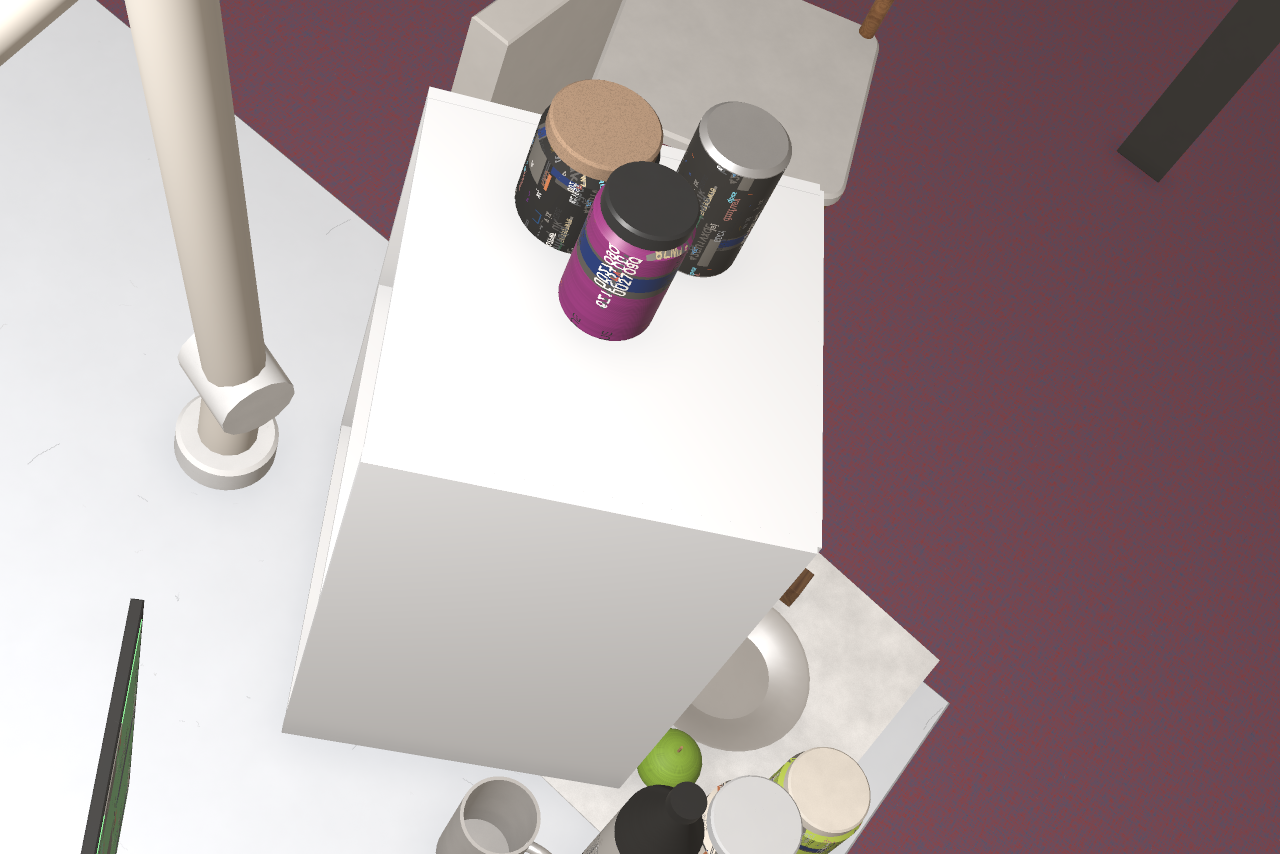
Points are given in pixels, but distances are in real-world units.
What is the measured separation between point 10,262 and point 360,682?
0.59 metres

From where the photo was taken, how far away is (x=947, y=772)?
266.5 cm

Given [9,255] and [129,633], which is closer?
[129,633]

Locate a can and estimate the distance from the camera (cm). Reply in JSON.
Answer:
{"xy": [731, 180], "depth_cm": 108.9}

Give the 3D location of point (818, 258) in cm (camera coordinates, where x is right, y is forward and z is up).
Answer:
(13.4, 122.7, 12.6)

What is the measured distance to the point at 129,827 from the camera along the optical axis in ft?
4.44

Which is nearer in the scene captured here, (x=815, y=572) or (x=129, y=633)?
(x=129, y=633)

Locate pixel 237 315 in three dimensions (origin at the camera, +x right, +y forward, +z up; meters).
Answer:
(-0.319, 1.301, 0.088)

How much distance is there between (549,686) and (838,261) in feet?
6.51

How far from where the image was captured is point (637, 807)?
4.280 feet

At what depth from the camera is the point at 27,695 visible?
138.4 cm

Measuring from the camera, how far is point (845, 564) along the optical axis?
2814mm

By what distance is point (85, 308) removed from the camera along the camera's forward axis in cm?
158.6

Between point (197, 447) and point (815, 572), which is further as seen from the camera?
point (815, 572)

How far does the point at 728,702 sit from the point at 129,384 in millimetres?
645

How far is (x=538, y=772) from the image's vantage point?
4.818ft

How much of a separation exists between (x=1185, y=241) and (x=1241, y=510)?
65.0 cm

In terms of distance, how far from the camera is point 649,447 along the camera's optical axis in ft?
3.60
